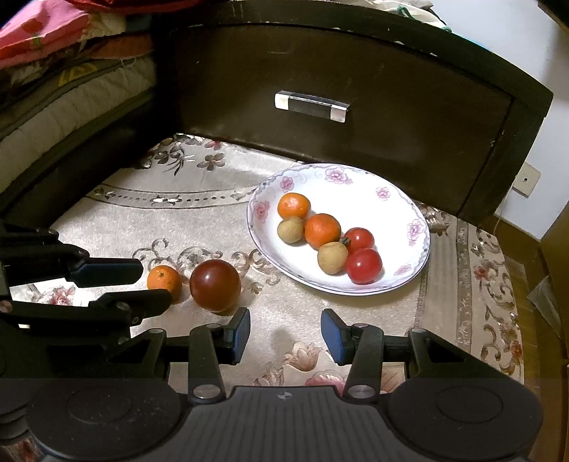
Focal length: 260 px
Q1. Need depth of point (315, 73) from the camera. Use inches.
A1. Its depth is about 10.2 in.

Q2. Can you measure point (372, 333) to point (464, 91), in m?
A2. ~0.278 m

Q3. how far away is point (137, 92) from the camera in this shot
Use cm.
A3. It's 32.6 cm away.

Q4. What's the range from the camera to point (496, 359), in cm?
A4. I'd estimate 17.8 cm.

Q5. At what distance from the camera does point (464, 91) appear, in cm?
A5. Around 19.6 cm.

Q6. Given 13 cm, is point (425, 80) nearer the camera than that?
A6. no

